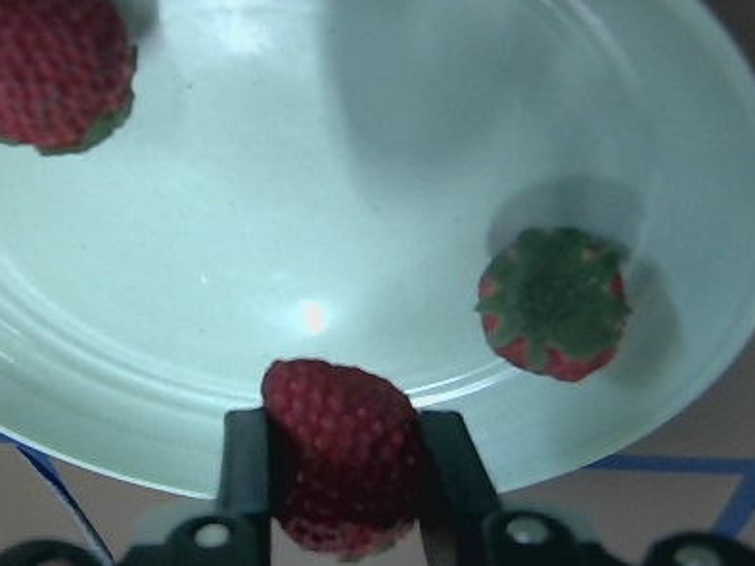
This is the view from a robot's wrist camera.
If I want the jaws centered on the plate seen at 411,58 vertically in the wrist view, how far up or down do I go in centimetres?
up 6.9 centimetres

Along the approach axis, how far is the plate seen at 411,58 ahead of the jaws in centimetres?
1.7 centimetres

Based on this wrist cam shot, is the plate seen at 411,58 left of where the TCP is now?
no

